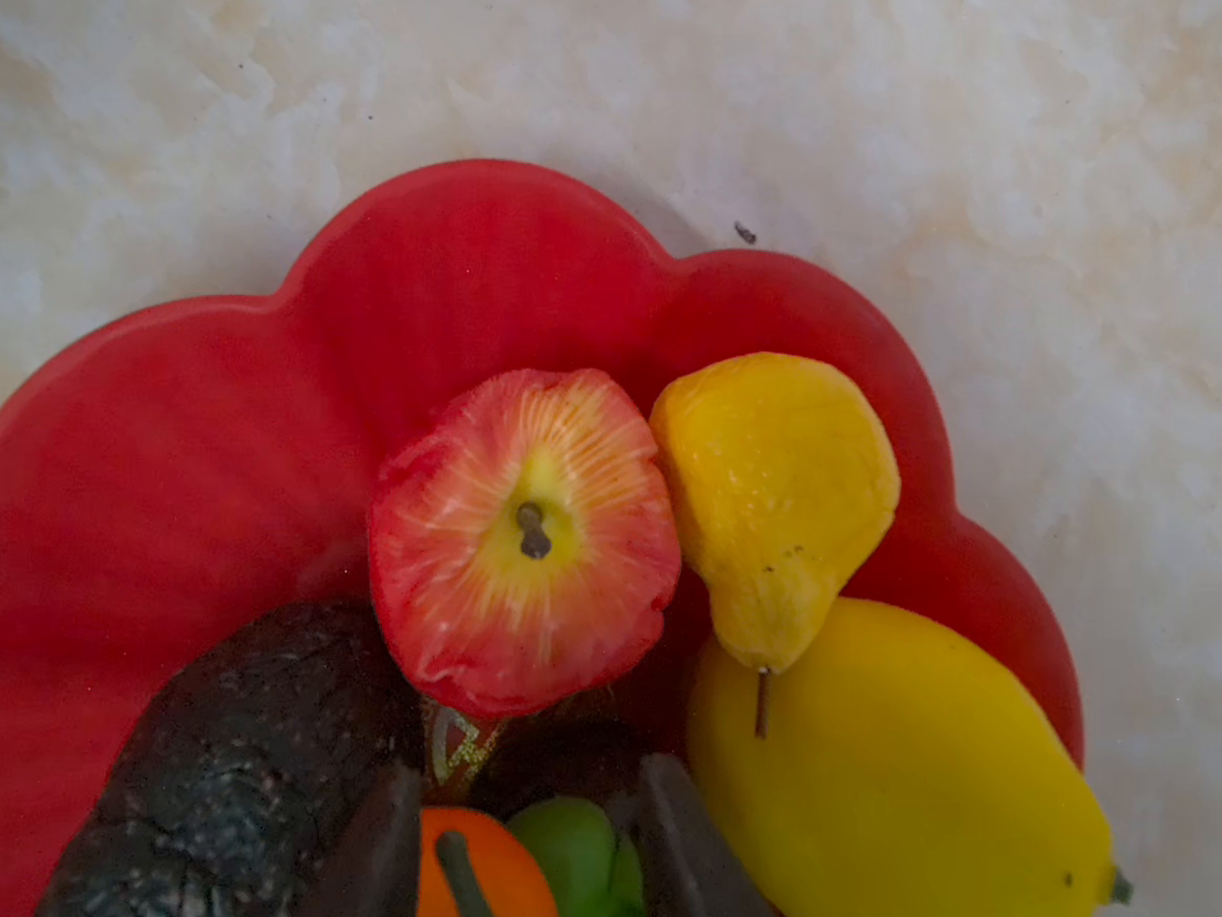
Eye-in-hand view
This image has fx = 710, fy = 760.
Would sliding the apple leftward in the image start closing the horizontal gap to the avocado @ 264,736?
Answer: yes
In a horizontally flipped copy of this image, which side of the apple would the avocado be on, left or right?
Answer: right
Turning the picture 90 degrees clockwise into portrait, which half would hold the red flower-shaped fruit bowl @ 166,483, the bottom or top?
Answer: top
If arms enter from the left and right edges of the photo and the nearer arm always does the grasp, should the right arm take the red flower-shaped fruit bowl @ 166,483?
Answer: no
